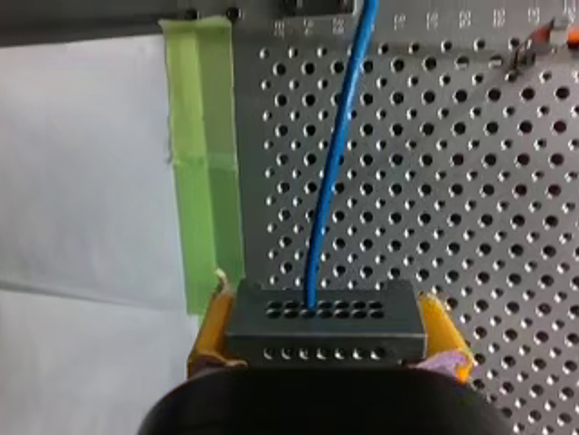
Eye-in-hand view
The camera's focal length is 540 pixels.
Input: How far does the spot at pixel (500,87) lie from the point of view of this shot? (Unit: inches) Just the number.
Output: 13.4
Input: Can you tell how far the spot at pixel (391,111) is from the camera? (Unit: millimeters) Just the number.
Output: 361
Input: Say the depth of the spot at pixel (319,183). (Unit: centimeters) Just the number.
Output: 38.4
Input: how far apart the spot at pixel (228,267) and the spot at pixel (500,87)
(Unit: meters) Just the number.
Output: 0.229
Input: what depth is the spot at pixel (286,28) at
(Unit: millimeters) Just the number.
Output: 367
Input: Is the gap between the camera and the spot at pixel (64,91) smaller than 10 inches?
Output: Nope
